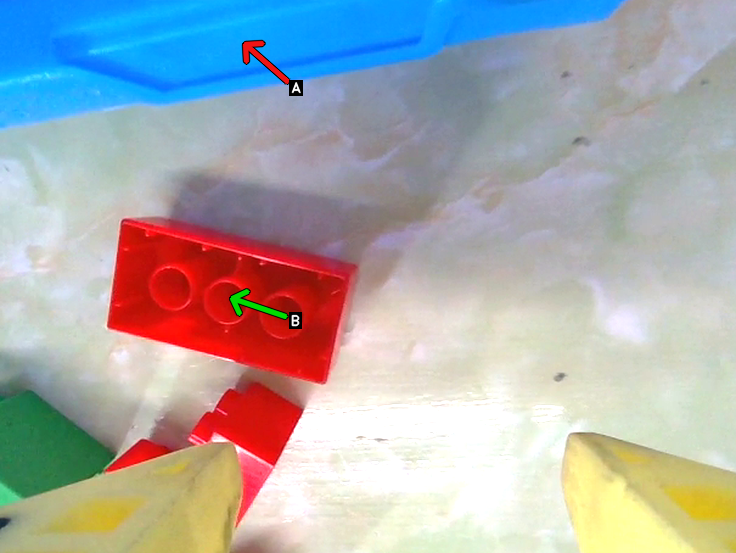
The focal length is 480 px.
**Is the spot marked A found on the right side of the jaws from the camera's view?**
No

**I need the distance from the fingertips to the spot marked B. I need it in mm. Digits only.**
68

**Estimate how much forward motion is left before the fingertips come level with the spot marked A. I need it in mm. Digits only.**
39

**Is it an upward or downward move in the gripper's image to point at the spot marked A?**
up

